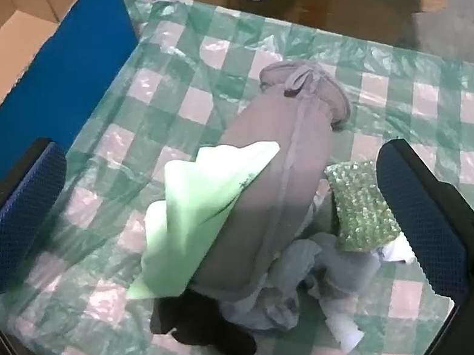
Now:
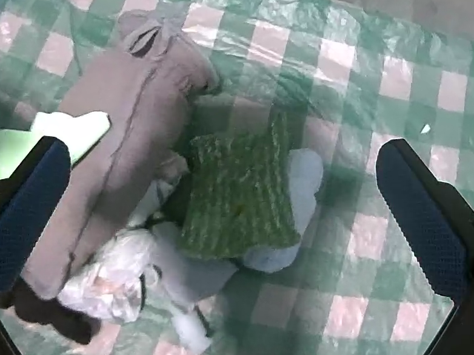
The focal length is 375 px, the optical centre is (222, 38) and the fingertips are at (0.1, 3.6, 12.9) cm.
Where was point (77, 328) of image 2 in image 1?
[242, 344]
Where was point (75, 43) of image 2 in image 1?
[214, 97]
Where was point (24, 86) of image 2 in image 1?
[169, 133]
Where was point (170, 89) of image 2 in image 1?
[322, 119]
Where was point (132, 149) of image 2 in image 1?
[302, 167]
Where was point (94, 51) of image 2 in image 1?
[232, 103]
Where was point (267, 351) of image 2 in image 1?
[404, 340]
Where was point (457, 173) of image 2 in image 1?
out of view
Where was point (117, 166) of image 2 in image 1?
[293, 180]
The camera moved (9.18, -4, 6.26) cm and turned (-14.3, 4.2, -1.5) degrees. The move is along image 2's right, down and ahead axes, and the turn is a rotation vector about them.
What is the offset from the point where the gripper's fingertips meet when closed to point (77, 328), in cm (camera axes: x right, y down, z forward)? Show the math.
Same point in image 1: (242, 344)
Lens distortion: too large to triangulate
Depth ≈ 18.7 cm
Right of the camera ≈ -10.0 cm
Down from the camera ≈ 20.1 cm
Offset = (right, down, depth) - fingertips = (-10.0, 20.1, 18.7) - (0.1, 3.6, 12.9) = (-10.1, 16.5, 5.8) cm
Between the fingers? no
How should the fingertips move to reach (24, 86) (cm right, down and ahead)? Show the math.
Same point in image 1: (169, 133)
Lens distortion: too large to triangulate
Depth ≈ 28.6 cm
Right of the camera ≈ -16.9 cm
Down from the camera ≈ 4.1 cm
Offset = (right, down, depth) - fingertips = (-16.9, 4.1, 28.6) - (0.1, 3.6, 12.9) = (-17.0, 0.5, 15.7) cm
Between the fingers? no
